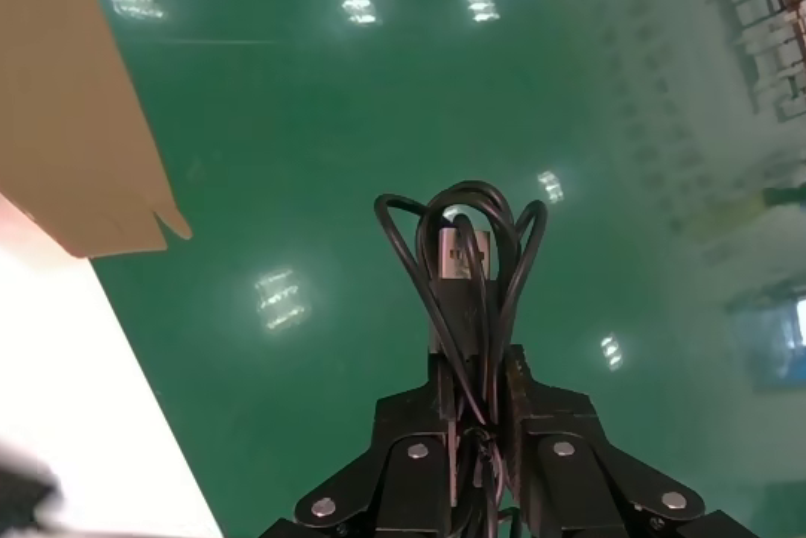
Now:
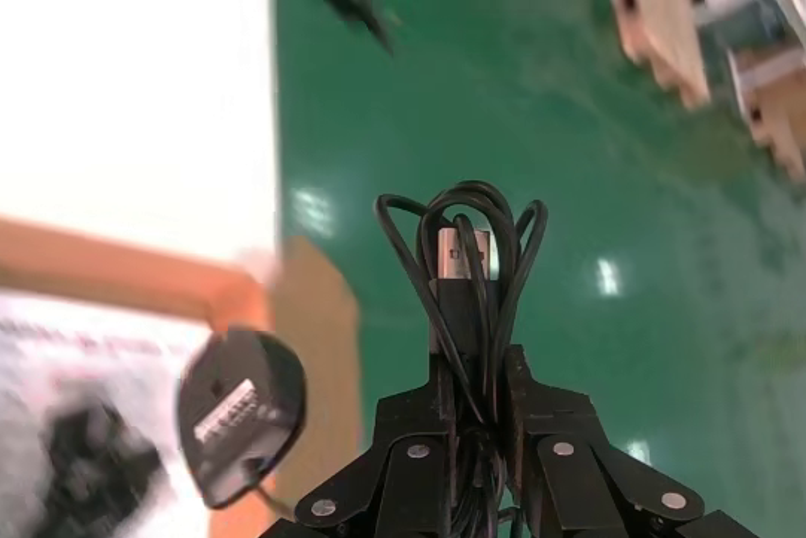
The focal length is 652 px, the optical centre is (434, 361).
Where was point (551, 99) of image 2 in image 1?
out of view
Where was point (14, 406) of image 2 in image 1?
out of view
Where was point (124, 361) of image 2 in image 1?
out of view
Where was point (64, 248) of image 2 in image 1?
out of view
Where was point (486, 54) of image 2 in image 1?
out of view
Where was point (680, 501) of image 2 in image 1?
on the gripper
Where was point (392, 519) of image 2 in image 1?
on the gripper
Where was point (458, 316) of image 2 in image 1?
on the gripper
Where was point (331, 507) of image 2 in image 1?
on the gripper
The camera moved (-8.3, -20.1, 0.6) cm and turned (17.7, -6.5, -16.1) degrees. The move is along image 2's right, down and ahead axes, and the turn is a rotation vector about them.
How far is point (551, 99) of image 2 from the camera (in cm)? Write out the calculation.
Match in image 1: out of view, so can't triangulate
Depth by eye ≈ 211.0 cm
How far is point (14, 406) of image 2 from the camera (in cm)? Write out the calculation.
Match in image 1: out of view, so can't triangulate
Depth by eye ≈ 33.4 cm
